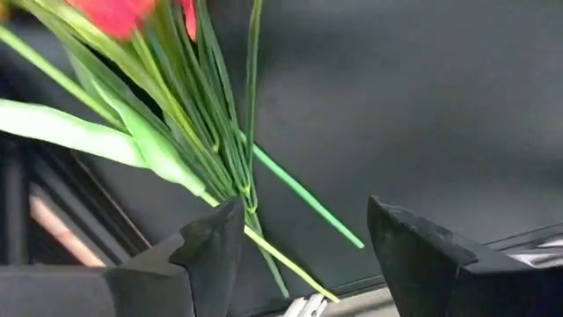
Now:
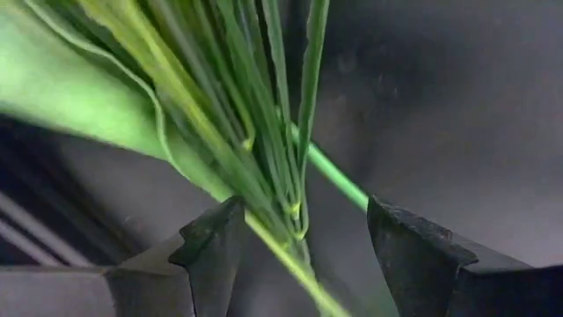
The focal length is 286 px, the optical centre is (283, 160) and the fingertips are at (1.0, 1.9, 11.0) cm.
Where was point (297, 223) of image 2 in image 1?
[249, 200]
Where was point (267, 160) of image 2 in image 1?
[227, 157]
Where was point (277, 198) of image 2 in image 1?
[235, 182]
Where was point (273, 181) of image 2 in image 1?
[231, 171]
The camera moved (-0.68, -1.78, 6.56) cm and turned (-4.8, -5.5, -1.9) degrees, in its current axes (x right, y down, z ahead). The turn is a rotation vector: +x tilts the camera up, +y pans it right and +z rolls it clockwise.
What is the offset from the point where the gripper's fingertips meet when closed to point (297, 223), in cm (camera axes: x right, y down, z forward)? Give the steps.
In image 1: (249, 200)
Lens distortion: small
Corrected for the turn = (249, 200) rotated by (4.8, 5.5, 1.9) degrees = (276, 175)
Parallax in y = 175 - 223 = -48 px
Pixels from centre = 175 - 160 = 15 px
Depth = (focal length * move down - pixels from centre * move ahead) / parallax = (286 * (-1.78) - 15 * 6.56) / (-48) = (-509.08 - 98.4) / (-48) = -607.48 / (-48) = 12.7 cm
Right of the camera = (x - centre x) * depth / focal length = (297 - 283) * 12.7 / 286 = 0.6 cm
Down from the camera = (y - centre y) * depth / focal length = (223 - 160) * 12.7 / 286 = 2.8 cm
From the fingertips = (right, down, depth) - fingertips = (0.6, 2.8, 12.7) - (1.0, 1.9, 11.0) = (-0.4, 0.9, 1.7) cm
Is that point where the fingertips would close? maybe
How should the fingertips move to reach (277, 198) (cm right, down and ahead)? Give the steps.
In image 1: (235, 182)
Lens distortion: small
Corrected for the turn = (235, 182) rotated by (4.8, 5.5, 1.9) degrees = (263, 157)
Parallax in y = 157 - 198 = -41 px
Pixels from centre = 157 - 160 = -3 px
Depth = (focal length * move down - pixels from centre * move ahead) / parallax = (286 * (-1.78) - (-3) * 6.56) / (-41) = (-509.08 - (-19.68)) / (-41) = -489.4 / (-41) = 11.9 cm
Right of the camera = (x - centre x) * depth / focal length = (277 - 283) * 11.9 / 286 = -0.2 cm
Down from the camera = (y - centre y) * depth / focal length = (198 - 160) * 11.9 / 286 = 1.6 cm
From the fingertips = (right, down, depth) - fingertips = (-0.2, 1.6, 11.9) - (1.0, 1.9, 11.0) = (-1.2, -0.3, 0.9) cm
Is that point where the fingertips would close? maybe
